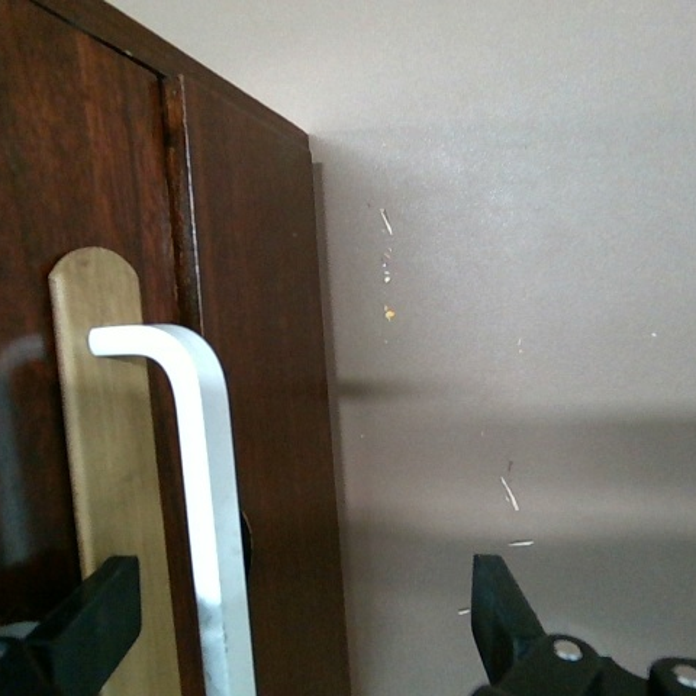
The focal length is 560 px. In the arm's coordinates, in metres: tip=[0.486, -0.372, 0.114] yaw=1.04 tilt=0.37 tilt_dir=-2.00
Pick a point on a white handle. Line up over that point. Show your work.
White handle: at (210, 479)
Spot straight below the gripper: (413, 449)
Gap right in the picture ≈ -0.011 m
Gap up in the picture ≈ 0.035 m, ignoring height (the point only appears below the landing spot because of the viewpoint)
Picture right, in the arm's axes = (cos(yaw), sin(yaw)) = (cos(1.04), sin(1.04)) = (0.506, 0.862)
Picture up, in the arm's axes = (-sin(yaw), cos(yaw)) = (-0.862, 0.506)
Move = gap right × picture right + gap up × picture up = -0.011 × (0.506, 0.862) + 0.035 × (-0.862, 0.506) = (-0.036, 0.008) m
Goal = tip + move = (0.486, -0.372) + (-0.036, 0.008) = (0.450, -0.364) m
Distance to move = √((-0.036)² + 0.008²) = 0.037 m
Already lined up (within 0.02 m)? 0.037 ≥ 0.02, so no
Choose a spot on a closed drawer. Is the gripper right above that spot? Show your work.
Closed drawer: at (22, 290)
Spot straight below the gripper: (413, 449)
Gap right in the picture ≈ -0.047 m
Gap up in the picture ≈ 0.082 m
Picture right, in the arm's axes = (cos(yaw), sin(yaw)) = (cos(1.04), sin(1.04)) = (0.506, 0.862)
Picture up, in the arm's axes = (-sin(yaw), cos(yaw)) = (-0.862, 0.506)
Move = gap right × picture right + gap up × picture up = -0.047 × (0.506, 0.862) + 0.082 × (-0.862, 0.506) = (-0.094, 0.001) m
Goal = tip + move = (0.486, -0.372) + (-0.094, 0.001) = (0.392, -0.371) m
Distance to move = √((-0.094)² + 0.001²) = 0.094 m
Lined up (within 0.02 m)? 0.094 ≥ 0.02, so no
